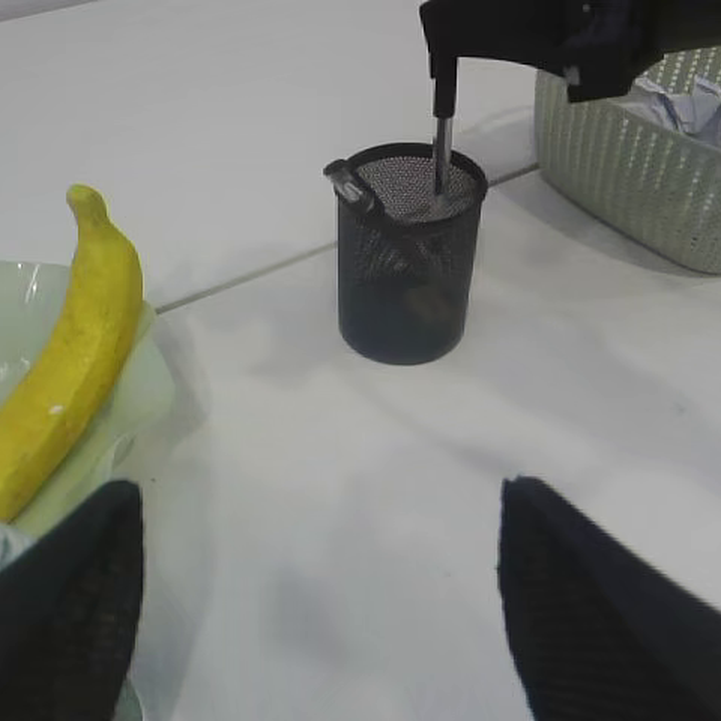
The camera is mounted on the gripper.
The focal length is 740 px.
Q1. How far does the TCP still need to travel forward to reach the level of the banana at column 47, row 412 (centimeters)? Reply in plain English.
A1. The approach depth from the fingertips to the banana at column 47, row 412 is about 22.9 cm.

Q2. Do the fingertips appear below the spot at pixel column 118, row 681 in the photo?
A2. No.

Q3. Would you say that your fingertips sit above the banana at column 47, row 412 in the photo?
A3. No.

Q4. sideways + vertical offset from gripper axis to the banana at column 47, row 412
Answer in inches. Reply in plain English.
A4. The alignment correction needed for the banana at column 47, row 412 in the gripper frame is 5.3 in to the left and 3.8 in down.

